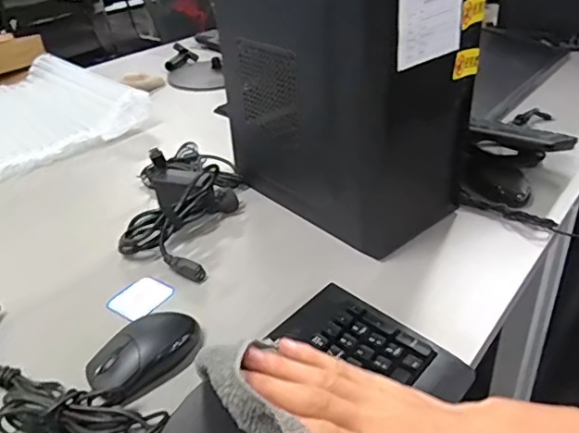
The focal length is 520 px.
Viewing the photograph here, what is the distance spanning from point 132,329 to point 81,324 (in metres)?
0.10

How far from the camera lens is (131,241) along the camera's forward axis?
2.137 feet

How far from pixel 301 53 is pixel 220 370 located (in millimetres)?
398

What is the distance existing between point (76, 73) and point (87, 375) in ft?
2.80

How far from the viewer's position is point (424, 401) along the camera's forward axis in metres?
0.36

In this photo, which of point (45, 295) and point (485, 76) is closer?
point (45, 295)

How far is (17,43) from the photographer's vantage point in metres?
2.34

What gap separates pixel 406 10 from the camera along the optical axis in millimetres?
476

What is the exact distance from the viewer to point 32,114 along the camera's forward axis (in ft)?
3.40

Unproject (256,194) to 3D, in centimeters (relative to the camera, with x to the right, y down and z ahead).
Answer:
(-5.0, -3.3, 77.8)

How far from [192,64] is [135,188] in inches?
26.32

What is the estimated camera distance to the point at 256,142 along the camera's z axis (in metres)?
0.72

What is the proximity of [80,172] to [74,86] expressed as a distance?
323mm

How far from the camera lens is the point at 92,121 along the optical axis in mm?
966

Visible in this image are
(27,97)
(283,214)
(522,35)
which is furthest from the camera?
(522,35)

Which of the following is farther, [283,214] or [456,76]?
[283,214]

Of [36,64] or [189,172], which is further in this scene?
[36,64]

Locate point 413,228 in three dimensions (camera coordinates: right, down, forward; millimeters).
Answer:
(155, 14, 648)

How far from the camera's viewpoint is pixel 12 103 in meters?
1.11

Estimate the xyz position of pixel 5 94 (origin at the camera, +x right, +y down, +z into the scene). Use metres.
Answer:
(-0.647, -0.278, 1.181)

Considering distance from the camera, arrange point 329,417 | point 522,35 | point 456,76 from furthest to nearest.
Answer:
1. point 522,35
2. point 456,76
3. point 329,417

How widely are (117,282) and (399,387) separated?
1.268 ft

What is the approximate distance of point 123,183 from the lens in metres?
0.84
